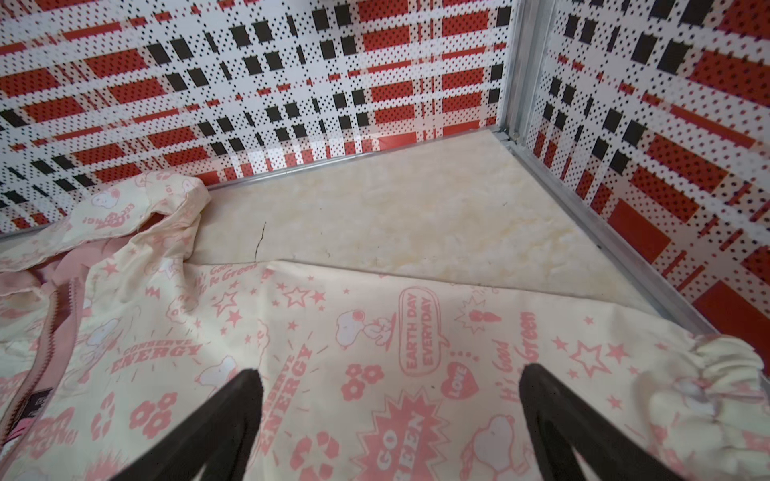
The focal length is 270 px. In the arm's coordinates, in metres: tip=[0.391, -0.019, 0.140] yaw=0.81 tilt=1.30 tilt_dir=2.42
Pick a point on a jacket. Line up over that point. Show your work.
Jacket: at (374, 332)
Going straight down, the gripper lands at: (412, 462)
Gap right in the picture ≈ -0.028 m
Gap up in the picture ≈ 0.085 m
Picture right, in the arm's axes = (cos(yaw), sin(yaw)) = (cos(0.81), sin(0.81)) = (0.689, 0.724)
Picture up, in the arm's axes = (-sin(yaw), cos(yaw)) = (-0.724, 0.689)
Move = gap right × picture right + gap up × picture up = -0.028 × (0.689, 0.724) + 0.085 × (-0.724, 0.689) = (-0.081, 0.038) m
Goal = tip + move = (0.391, -0.019) + (-0.081, 0.038) = (0.310, 0.019) m
Length of the move = √((-0.081)² + 0.038²) = 0.089 m
Lined up to begin with (within 0.02 m)? 0.089 ≥ 0.02, so no
